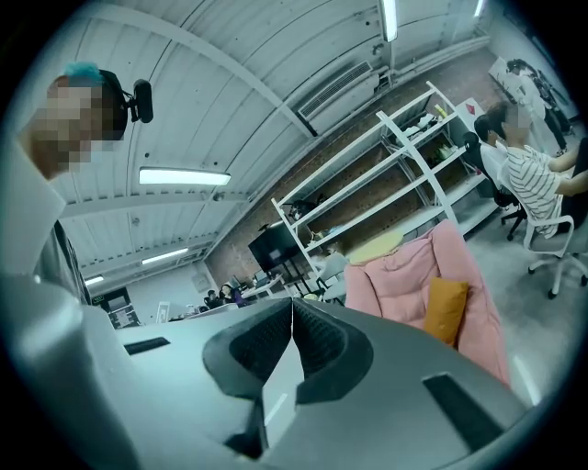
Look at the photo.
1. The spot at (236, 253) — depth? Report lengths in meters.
approximately 4.028 m
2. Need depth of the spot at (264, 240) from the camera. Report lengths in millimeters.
approximately 2772 mm
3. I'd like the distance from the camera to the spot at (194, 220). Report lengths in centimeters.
approximately 299.3 cm
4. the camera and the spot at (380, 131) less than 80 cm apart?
no
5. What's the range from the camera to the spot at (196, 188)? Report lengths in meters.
approximately 2.136 m
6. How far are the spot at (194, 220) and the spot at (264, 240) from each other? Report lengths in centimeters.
approximately 191.9 cm
